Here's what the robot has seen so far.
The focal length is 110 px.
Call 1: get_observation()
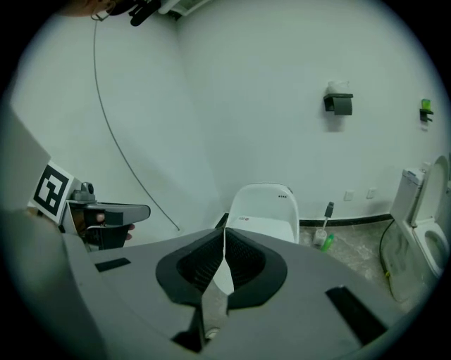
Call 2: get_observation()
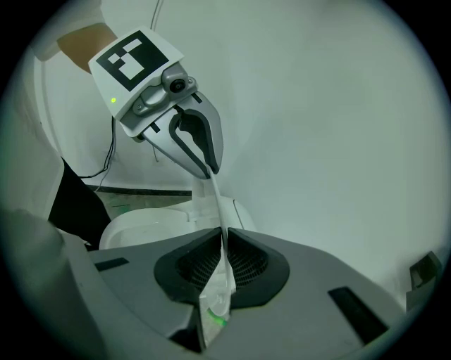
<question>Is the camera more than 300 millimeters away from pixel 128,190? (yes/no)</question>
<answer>yes</answer>
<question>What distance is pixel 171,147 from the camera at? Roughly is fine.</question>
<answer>approx. 115 millimeters</answer>
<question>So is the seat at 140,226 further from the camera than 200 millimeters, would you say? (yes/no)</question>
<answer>yes</answer>
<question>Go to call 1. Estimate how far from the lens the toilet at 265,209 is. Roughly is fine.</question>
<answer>approx. 572 millimeters</answer>
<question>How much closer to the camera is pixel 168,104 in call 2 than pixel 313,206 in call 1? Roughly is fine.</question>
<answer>653 millimeters</answer>
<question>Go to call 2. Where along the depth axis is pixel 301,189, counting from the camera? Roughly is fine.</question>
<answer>approx. 414 millimeters</answer>
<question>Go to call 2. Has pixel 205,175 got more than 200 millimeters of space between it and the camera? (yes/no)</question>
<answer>no</answer>
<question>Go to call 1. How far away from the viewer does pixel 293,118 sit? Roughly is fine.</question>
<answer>approx. 587 millimeters</answer>
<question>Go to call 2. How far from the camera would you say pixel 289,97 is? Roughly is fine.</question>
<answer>approx. 450 millimeters</answer>
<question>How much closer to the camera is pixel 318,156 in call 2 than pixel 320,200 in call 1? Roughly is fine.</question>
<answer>351 millimeters</answer>
